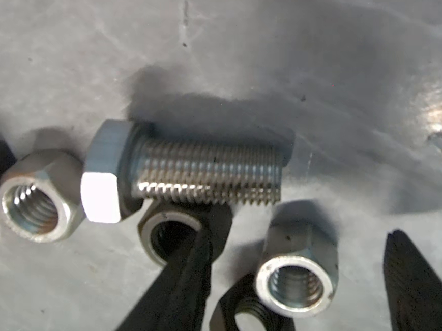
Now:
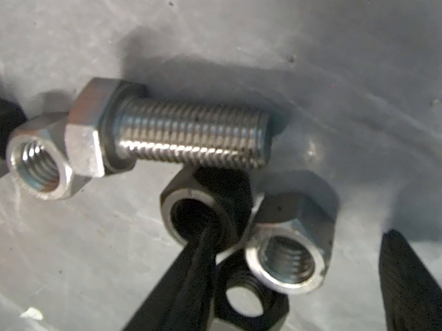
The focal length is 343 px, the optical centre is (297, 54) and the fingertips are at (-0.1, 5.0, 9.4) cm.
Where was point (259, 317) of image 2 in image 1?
out of view
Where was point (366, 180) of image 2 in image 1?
[367, 206]
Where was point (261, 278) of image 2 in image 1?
[269, 305]
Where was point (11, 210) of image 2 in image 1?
out of view
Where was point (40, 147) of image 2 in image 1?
[31, 188]
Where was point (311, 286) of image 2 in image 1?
[318, 308]
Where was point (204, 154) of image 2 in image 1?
[222, 192]
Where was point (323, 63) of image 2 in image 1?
[333, 102]
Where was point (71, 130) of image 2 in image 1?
[89, 177]
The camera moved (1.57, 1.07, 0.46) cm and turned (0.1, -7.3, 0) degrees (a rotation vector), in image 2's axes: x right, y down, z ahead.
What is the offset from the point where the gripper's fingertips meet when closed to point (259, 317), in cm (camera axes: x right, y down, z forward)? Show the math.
In image 1: out of view, so can't triangulate
Estimated depth: about 9.9 cm
Right of the camera: about -1.1 cm
Down from the camera: about 7.1 cm
Offset = (right, down, depth) - fingertips = (-1.1, 7.1, 9.9) - (-0.1, 5.0, 9.4) = (-1.0, 2.1, 0.5) cm
Between the fingers? no
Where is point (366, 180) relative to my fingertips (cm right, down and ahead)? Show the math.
In image 1: (367, 206)
Lens distortion: small
Corrected for the turn = (367, 206) rotated by (-0.1, 7.3, 0) degrees = (414, 212)
Shift in x = 414 - 366 = 48 px
Pixels from centre = 414 - 297 = 117 px
Depth = (focal length * move right - pixels from centre * move ahead) / shift = (343 * 1.57 - 117 * 0.46) / 48 = (538.51 - 53.82) / 48 = 484.69 / 48 = 10.1 cm
Right of the camera: about 2.0 cm
Down from the camera: about 3.5 cm
Offset = (right, down, depth) - fingertips = (2.0, 3.5, 10.1) - (-0.1, 5.0, 9.4) = (2.1, -1.5, 0.7) cm
Between the fingers? maybe
